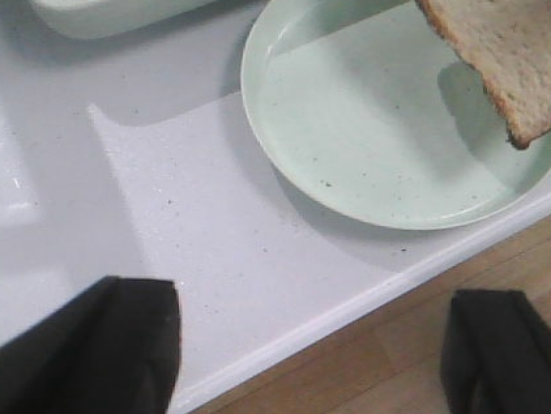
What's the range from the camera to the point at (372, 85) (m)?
Roughly 0.366 metres from the viewpoint.
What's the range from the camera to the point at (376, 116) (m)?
Roughly 0.359 metres from the viewpoint.
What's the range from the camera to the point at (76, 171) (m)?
Roughly 0.357 metres from the viewpoint.
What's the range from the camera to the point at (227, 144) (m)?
Roughly 0.360 metres from the viewpoint.
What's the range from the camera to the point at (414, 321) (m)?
Roughly 1.096 metres from the viewpoint.
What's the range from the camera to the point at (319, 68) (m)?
Roughly 0.371 metres from the viewpoint.
